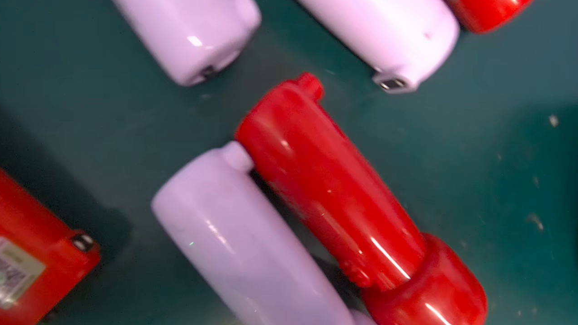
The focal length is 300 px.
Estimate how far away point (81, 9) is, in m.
0.12
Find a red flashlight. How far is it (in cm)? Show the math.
Location: (345, 192)
Edges: (328, 250), (395, 197)
Size in pixels = sqrt((395 - 328)^2 + (250 - 197)^2) = 85 px
Actual size ≈ 3.3 cm
Depth = focal length * actual size / size in pixels = 300 * 3.3 / 85 = 11.6 cm
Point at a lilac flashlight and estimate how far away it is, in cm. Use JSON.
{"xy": [255, 267], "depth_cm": 10.5}
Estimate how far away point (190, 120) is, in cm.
13.2
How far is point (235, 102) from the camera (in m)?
0.14
